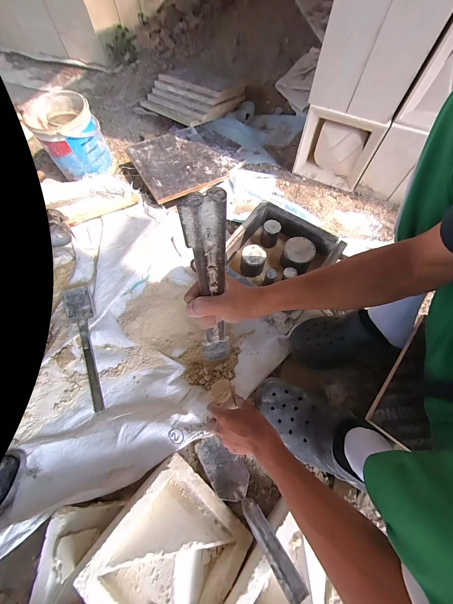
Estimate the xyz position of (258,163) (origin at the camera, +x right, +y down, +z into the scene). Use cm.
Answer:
(10.9, -46.4, 80.5)

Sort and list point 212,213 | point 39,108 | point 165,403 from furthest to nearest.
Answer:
1. point 39,108
2. point 165,403
3. point 212,213

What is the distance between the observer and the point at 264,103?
3.028 feet

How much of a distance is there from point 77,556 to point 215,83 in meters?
1.23

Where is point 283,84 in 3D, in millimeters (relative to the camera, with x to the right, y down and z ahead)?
(225, -859, 946)

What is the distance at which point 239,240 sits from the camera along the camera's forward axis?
590 mm

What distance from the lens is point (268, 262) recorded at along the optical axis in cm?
61.8

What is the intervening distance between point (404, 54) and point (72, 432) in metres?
1.04

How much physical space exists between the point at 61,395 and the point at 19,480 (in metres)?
0.16

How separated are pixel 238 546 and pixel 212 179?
84.7 centimetres

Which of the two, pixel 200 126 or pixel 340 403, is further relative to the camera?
pixel 200 126

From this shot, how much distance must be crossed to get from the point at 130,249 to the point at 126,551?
0.62 m

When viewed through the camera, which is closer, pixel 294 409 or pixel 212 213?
pixel 212 213

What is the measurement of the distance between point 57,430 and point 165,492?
27.1 cm

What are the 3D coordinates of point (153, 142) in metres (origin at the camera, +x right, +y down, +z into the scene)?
(-0.226, -0.496, 0.743)

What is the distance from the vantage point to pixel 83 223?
69.4cm

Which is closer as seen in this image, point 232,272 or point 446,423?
point 446,423

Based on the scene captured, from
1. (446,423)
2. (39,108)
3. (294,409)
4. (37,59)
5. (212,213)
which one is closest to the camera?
(212,213)

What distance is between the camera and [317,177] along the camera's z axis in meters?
0.77

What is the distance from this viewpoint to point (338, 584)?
22.2 centimetres

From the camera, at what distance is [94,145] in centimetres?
69.6

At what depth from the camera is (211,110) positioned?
0.79 m

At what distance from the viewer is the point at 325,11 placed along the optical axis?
1.12 meters
